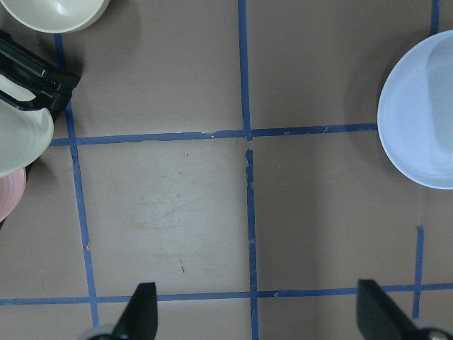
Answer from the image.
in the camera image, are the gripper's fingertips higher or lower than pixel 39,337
Higher
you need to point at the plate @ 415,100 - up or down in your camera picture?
up
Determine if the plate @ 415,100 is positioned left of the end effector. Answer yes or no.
No
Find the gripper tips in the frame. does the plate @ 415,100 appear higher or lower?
Higher
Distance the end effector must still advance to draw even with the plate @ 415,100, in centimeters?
28.8
